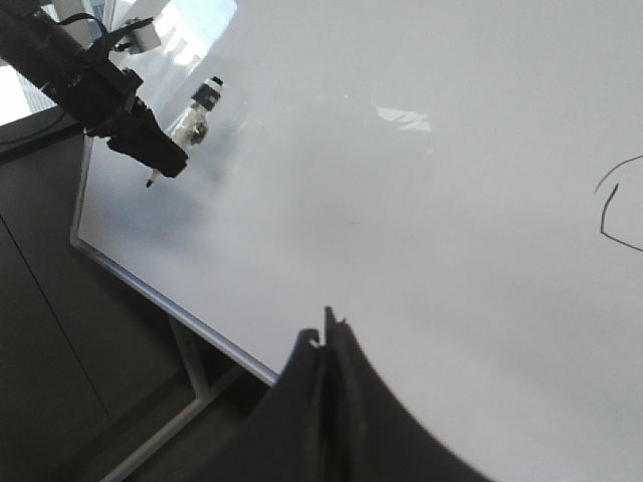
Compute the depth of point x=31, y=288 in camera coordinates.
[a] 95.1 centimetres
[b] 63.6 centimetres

[a] 95.1 centimetres

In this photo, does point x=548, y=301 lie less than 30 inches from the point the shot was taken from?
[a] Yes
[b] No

[a] Yes

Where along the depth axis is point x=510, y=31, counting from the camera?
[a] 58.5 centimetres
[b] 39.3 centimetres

[b] 39.3 centimetres

